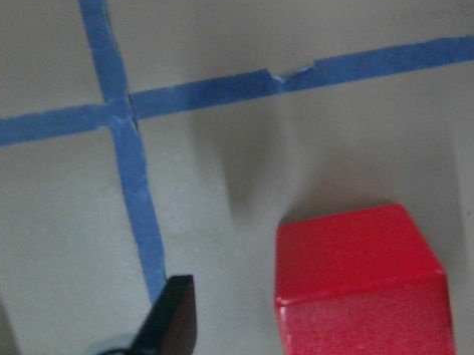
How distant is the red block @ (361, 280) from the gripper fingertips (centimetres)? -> The gap is 2.9 centimetres.
